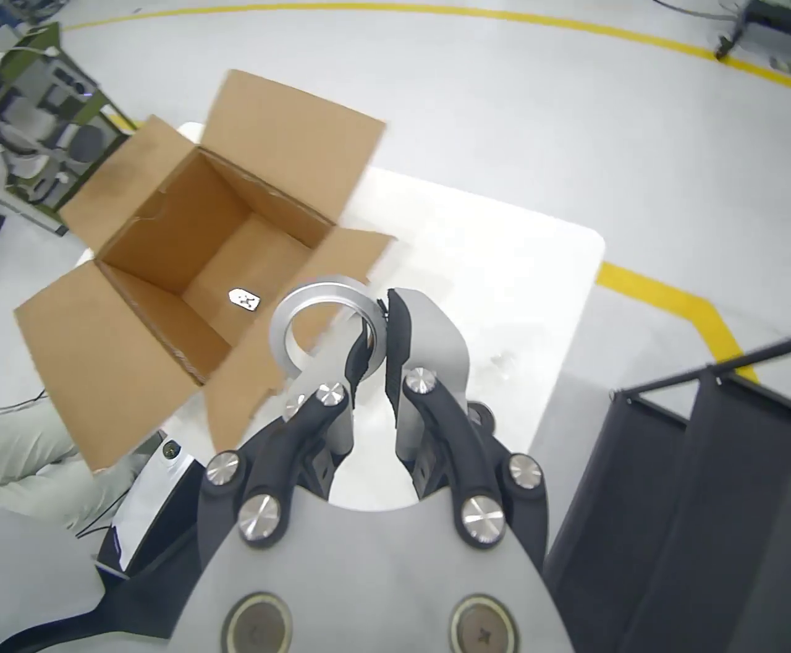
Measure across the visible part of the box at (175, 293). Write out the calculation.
Real span: about 45.4 cm
Opposite edges: (69, 431), (325, 100)
Apparent span = sqrt((325 - 69)^2 + (431 - 100)^2) = 418 px
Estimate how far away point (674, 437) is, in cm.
77.3
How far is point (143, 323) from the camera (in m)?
0.356
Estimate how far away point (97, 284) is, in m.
0.386
